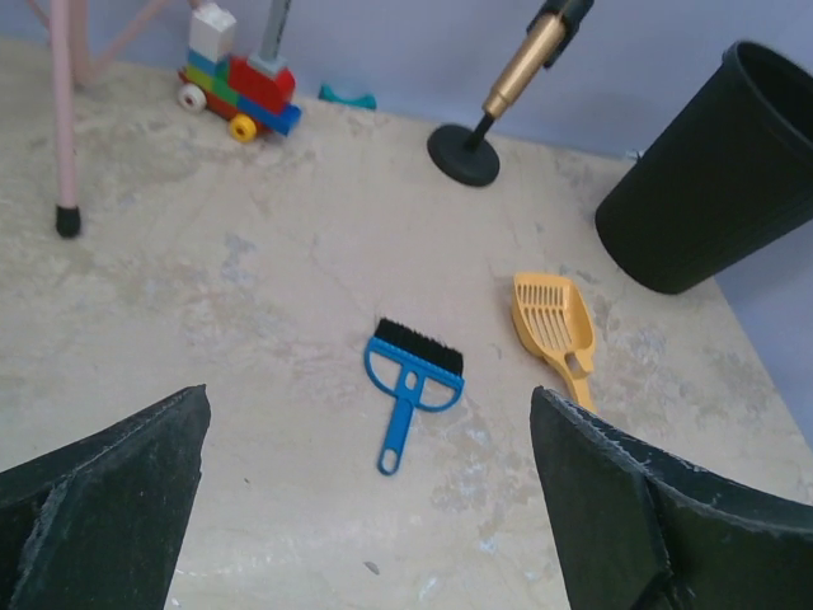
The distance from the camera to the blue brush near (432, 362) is 22.1 in.
